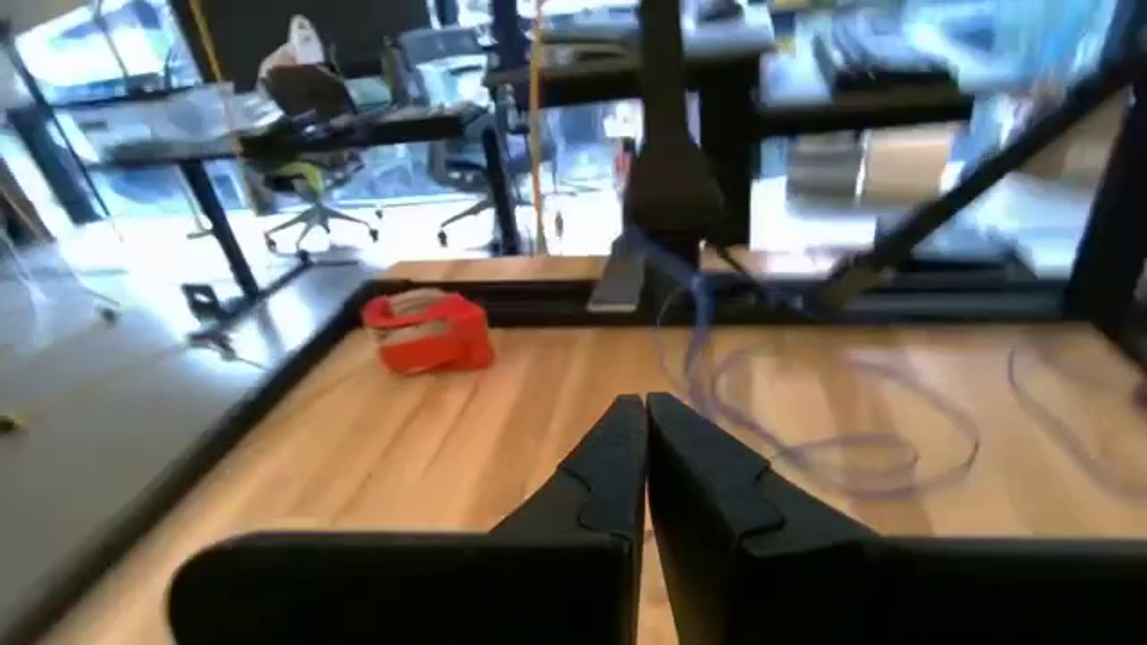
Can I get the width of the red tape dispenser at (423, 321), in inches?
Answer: Around 4.4 inches.
